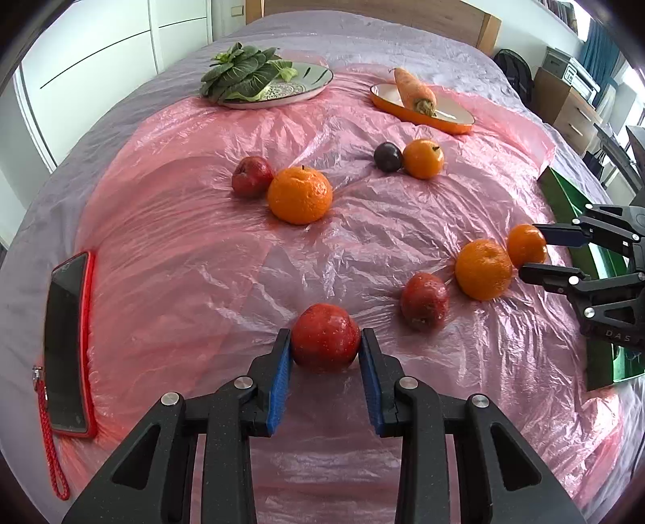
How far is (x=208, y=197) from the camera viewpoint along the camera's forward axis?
0.548ft

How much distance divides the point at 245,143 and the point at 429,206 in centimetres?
17.0

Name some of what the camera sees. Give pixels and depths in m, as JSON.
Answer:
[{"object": "red apple", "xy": [325, 337], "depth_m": 0.102}]

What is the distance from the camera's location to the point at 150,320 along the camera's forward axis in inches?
4.79

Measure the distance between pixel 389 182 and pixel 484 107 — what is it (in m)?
0.346

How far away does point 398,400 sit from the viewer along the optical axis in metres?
0.072

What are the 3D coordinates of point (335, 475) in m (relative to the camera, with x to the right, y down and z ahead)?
(0.006, 0.100, 0.091)

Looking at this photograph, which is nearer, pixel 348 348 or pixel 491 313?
pixel 348 348

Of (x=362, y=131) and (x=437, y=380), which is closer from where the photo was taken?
(x=437, y=380)

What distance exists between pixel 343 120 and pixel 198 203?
170 millimetres

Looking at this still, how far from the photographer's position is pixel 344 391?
0.115m

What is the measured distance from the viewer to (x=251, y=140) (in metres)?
0.199

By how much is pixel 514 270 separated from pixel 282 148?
0.227 meters

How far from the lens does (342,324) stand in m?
0.107

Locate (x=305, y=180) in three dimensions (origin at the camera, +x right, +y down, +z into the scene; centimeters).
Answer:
(-1.2, -6.0, 15.5)

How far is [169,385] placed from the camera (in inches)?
4.17

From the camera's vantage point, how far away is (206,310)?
0.417ft

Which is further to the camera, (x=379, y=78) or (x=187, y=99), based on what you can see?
(x=379, y=78)
